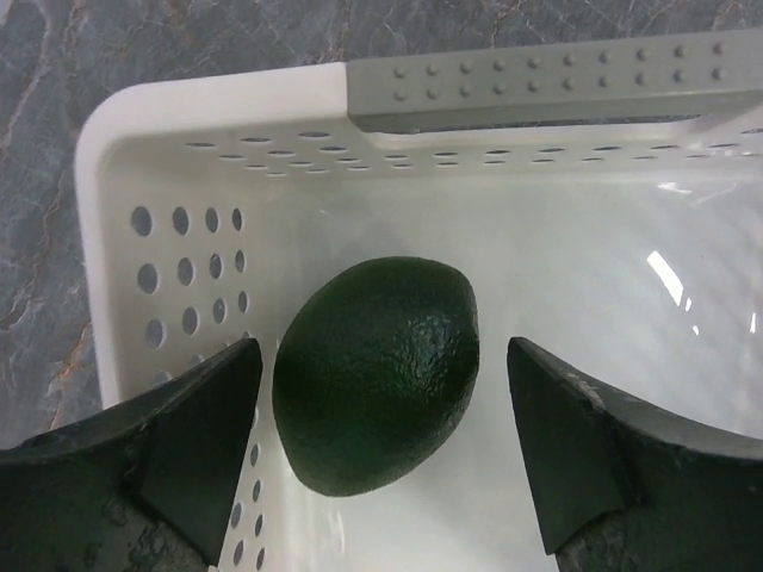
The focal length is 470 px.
Prompt: In this image, is the dark green avocado narrower than 1 in? True or false?
Response: False.

Prompt: Which is further off, the dark green avocado or the white basket?
Response: The dark green avocado.

